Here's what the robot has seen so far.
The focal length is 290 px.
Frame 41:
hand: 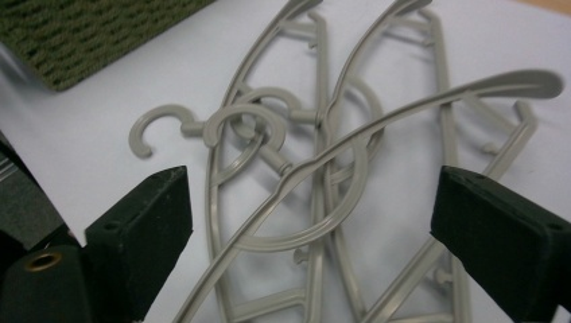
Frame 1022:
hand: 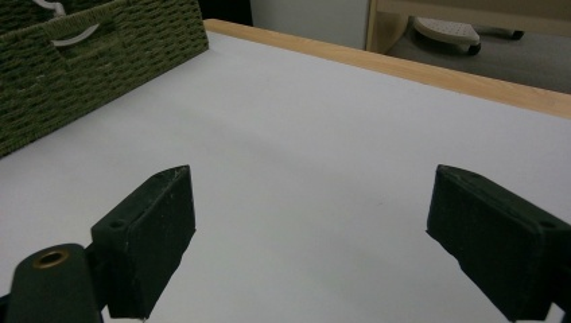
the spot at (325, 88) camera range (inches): 16
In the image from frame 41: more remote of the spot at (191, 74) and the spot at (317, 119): spot at (191, 74)
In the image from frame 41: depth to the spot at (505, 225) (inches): 3
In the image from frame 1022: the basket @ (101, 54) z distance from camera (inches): 16
